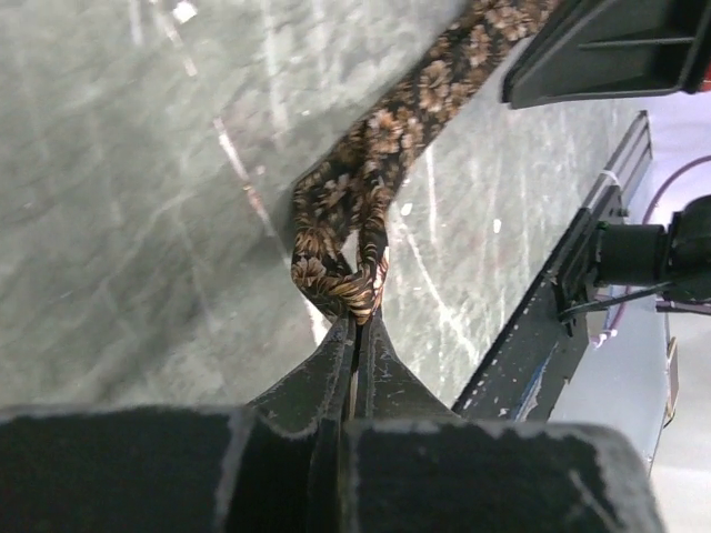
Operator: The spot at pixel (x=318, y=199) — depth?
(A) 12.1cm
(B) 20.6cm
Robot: B
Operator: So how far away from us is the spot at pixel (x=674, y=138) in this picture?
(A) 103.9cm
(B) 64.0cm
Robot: B
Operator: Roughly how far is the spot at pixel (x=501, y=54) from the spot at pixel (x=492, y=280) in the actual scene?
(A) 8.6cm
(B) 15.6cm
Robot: B
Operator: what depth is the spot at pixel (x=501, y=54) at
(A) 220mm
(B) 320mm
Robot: B
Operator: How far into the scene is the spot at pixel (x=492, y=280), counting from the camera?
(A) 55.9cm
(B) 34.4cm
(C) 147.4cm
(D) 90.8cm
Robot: B
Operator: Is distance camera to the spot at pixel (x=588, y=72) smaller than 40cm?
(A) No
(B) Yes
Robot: B
